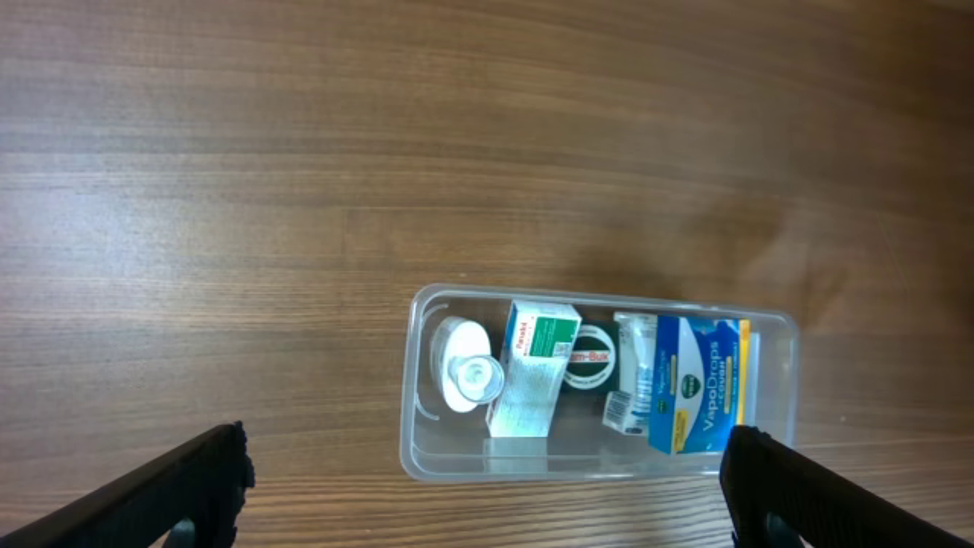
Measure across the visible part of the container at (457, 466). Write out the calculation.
Physical size ≈ 34.6 cm
Edges: (402, 383), (798, 383)
Apparent size = 798 − 402 = 396 px
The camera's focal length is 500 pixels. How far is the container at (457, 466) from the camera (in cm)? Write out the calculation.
Depth = focal length × physical size ÷ apparent size = 500 × 34.6 ÷ 396 = 43.7 cm
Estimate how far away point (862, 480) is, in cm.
53.8
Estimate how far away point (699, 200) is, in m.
0.497
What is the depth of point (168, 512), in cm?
7.2
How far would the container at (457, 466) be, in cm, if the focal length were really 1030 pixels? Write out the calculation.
Depth = focal length × physical size ÷ apparent size = 1030 × 34.6 ÷ 396 = 90.0 cm
